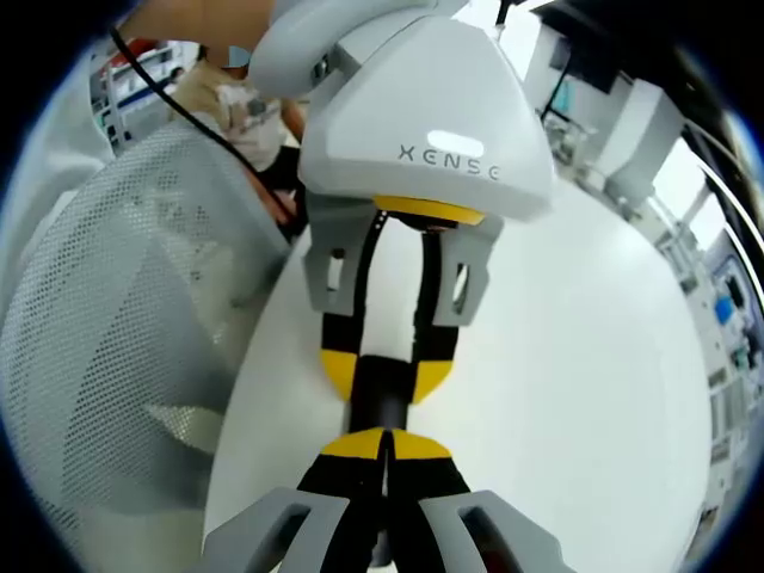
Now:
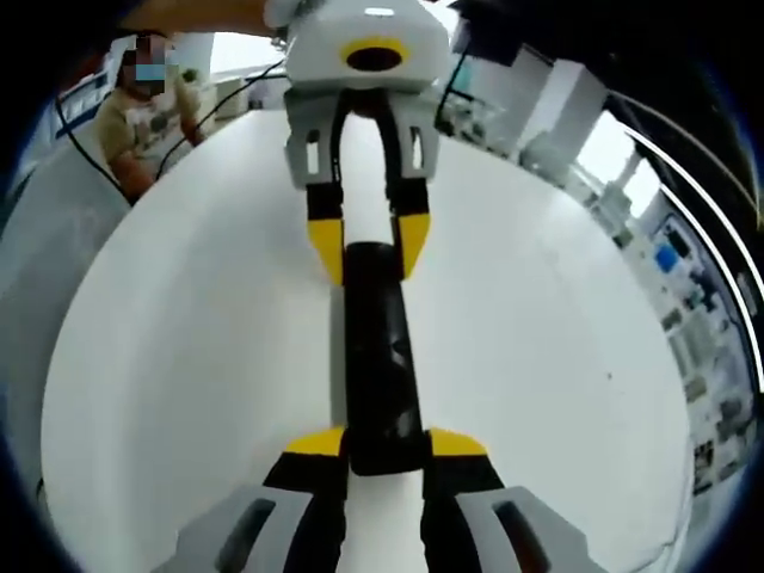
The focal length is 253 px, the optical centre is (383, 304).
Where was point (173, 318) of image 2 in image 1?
hidden
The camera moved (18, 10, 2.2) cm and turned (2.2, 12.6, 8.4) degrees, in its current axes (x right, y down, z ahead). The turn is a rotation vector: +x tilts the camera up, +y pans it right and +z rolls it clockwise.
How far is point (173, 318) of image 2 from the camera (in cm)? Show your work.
Same point in image 1: hidden, so can't triangulate
Estimated depth ~ 14.2 cm
